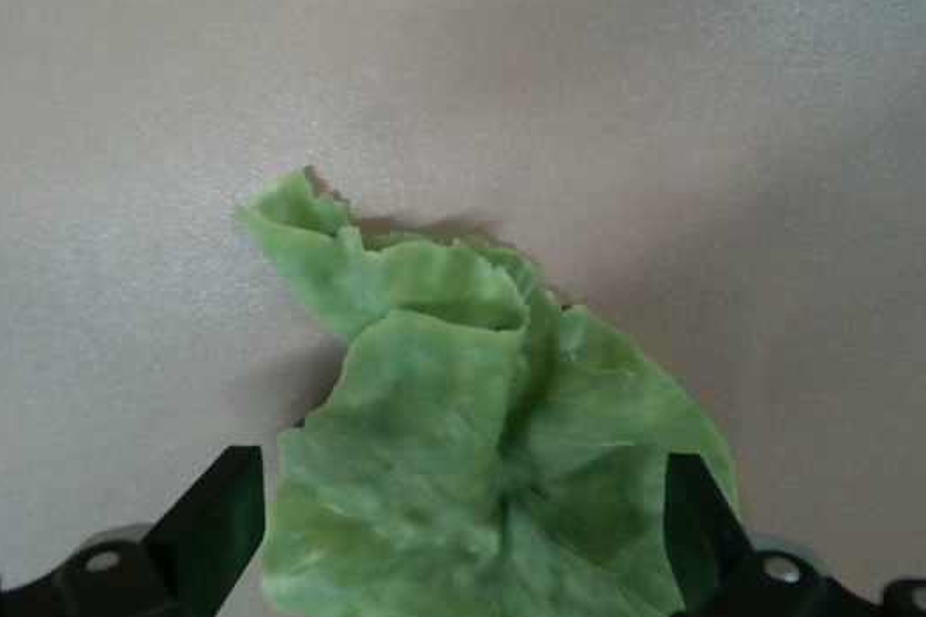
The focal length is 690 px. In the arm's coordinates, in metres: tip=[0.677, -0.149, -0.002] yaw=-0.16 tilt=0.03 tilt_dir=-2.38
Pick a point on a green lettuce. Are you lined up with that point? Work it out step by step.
Green lettuce: at (470, 498)
Where the gripper would land: (465, 486)
Gap right in the image ≈ 0.003 m
Gap up in the image ≈ 0.002 m
Image right, in the arm's axes = (cos(yaw), sin(yaw)) = (cos(-0.16), sin(-0.16)) = (0.987, -0.159)
Image up, in the arm's axes = (-sin(yaw), cos(yaw)) = (0.159, 0.987)
Move = gap right * image right + gap up * image up = 0.003 * (0.987, -0.159) + 0.002 * (0.159, 0.987) = (0.003, 0.001) m
Target = tip + move = (0.677, -0.149) + (0.003, 0.001) = (0.680, -0.148) m
Distance to move = sqrt(0.003^2 + 0.001^2) = 0.003 m
Lined up (within 0.02 m)? 0.003 < 0.02, so yes
